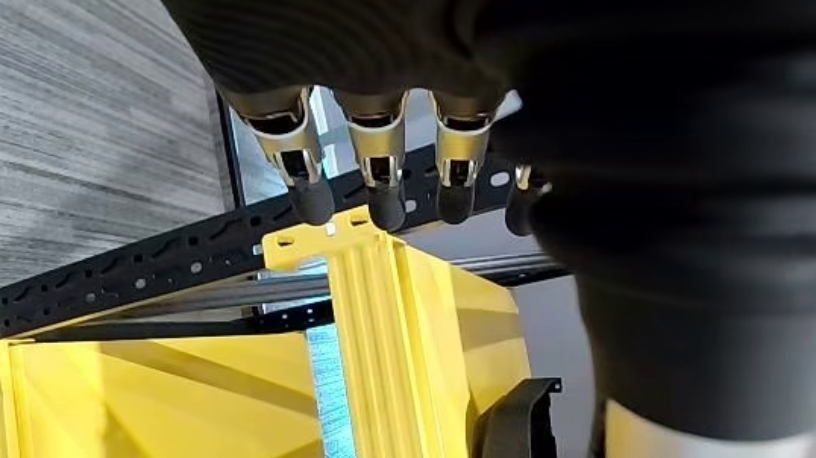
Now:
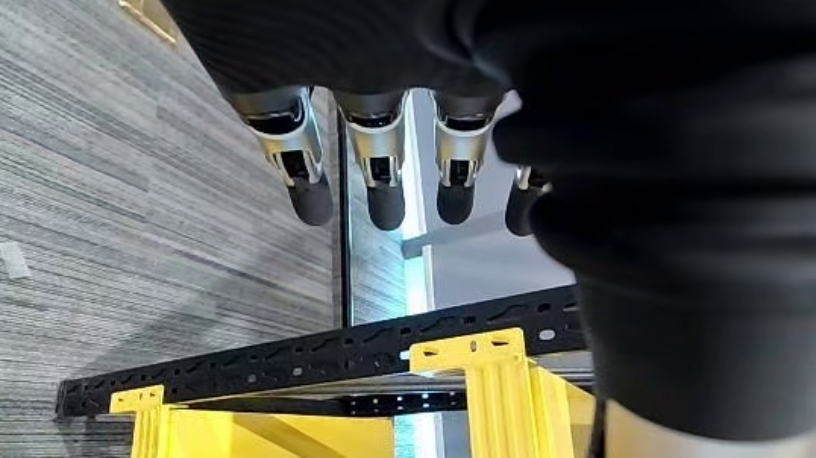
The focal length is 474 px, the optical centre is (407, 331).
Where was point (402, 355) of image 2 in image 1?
[255, 249]
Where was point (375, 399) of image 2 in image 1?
[284, 314]
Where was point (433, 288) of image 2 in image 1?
hidden
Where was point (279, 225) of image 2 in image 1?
[142, 126]
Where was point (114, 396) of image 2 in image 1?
out of view
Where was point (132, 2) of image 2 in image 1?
out of view
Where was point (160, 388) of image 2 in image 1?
out of view
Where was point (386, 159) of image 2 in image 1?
on the gripper
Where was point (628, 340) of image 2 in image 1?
on the gripper
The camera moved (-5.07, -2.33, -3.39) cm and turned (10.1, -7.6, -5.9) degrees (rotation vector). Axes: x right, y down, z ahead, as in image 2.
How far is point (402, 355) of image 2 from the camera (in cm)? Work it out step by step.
In image 1: (255, 249)
Lens distortion: small
Without the rotation = (255, 249) rotated by (-10.1, 7.6, 5.9) degrees = (328, 323)
Shift in x = 328 − 402 = -74 px
Pixels from centre = 328 − 407 = -79 px
Depth = (focal length × move right − pixels from centre × move ahead) / shift = (474 × (-5.07) − (-79) × (-3.39)) / (-74) = (-2403.18 − 267.81) / (-74) = -2670.99 / (-74) = 36.1 cm
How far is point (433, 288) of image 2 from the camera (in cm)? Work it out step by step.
In image 1: hidden, so can't triangulate
Estimated depth ≈ 128.1 cm
